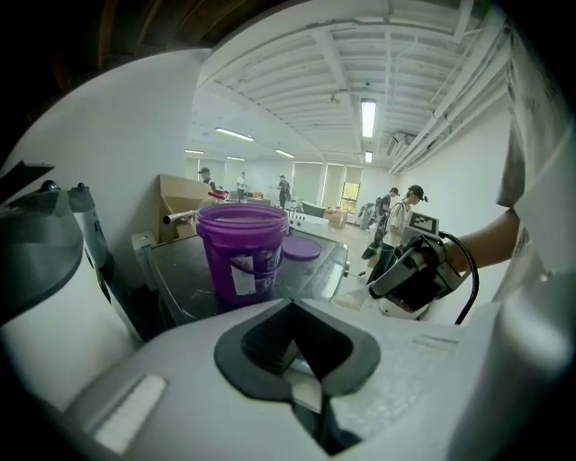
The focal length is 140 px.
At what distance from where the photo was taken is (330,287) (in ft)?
1.013

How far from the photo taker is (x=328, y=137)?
3103 mm

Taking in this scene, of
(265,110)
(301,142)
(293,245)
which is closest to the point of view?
(293,245)

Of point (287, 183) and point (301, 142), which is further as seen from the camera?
point (287, 183)

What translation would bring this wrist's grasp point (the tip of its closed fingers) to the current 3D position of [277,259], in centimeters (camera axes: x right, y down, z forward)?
(-2.9, -0.2, 14.0)

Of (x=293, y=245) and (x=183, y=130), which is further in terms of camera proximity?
(x=183, y=130)

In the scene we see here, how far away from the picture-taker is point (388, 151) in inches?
106.73

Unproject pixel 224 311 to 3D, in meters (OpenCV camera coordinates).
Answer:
(-0.115, 0.143, 0.209)

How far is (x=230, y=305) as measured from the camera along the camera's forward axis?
22.6 centimetres

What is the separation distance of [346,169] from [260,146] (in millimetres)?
3086

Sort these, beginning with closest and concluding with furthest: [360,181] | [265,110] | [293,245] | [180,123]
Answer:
[293,245], [180,123], [265,110], [360,181]

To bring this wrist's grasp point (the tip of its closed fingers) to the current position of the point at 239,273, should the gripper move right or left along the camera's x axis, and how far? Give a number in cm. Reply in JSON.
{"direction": "left", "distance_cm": 8.4}

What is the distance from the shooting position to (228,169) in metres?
4.433

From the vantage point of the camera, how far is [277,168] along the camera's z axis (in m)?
4.563

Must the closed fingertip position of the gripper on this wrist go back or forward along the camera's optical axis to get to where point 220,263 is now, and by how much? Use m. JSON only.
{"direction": "forward", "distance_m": 0.083}

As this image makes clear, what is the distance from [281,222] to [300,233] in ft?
1.442

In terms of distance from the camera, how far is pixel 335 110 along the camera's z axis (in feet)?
6.078

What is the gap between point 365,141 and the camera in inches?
110.39

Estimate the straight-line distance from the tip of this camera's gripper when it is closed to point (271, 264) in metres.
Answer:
0.127

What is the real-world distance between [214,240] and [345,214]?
498.2 centimetres

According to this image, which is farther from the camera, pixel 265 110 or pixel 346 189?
pixel 346 189

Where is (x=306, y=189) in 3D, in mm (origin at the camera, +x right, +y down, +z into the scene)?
(636, -1546, 4772)

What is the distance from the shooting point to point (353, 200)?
4.524 m

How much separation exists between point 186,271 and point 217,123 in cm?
390.2

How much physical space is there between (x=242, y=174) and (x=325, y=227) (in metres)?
3.440

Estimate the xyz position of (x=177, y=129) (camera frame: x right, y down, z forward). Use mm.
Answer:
(-1009, -938, 847)

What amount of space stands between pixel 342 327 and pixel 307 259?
36.7 cm
